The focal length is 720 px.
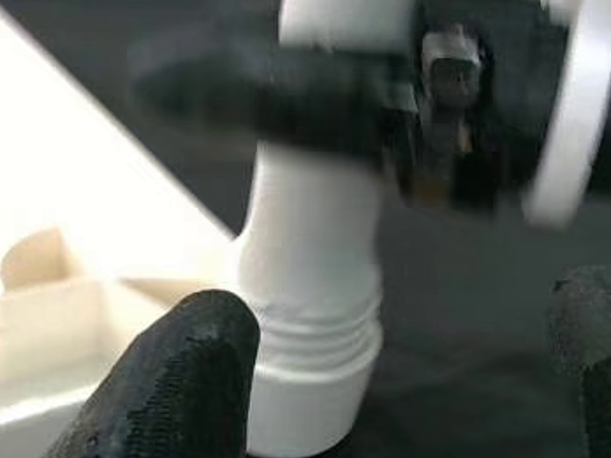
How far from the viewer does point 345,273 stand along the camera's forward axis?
0.206 m

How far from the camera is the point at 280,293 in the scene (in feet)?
0.681

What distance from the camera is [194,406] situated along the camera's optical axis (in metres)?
0.074

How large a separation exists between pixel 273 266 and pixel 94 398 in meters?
0.131

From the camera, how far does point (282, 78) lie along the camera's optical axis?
0.562 feet

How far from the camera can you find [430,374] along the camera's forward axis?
10.66 inches

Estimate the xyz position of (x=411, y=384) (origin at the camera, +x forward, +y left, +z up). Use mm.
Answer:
(265, -40, -58)

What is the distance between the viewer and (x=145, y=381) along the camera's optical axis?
74 millimetres

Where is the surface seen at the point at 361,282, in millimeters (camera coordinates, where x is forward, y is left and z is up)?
(212, -17, -16)

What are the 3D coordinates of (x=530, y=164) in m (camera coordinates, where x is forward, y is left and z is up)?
(0.160, -0.052, 0.015)

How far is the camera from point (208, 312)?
88 mm

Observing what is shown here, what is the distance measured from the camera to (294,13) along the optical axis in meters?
0.177

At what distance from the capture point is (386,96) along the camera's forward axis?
6.52 inches
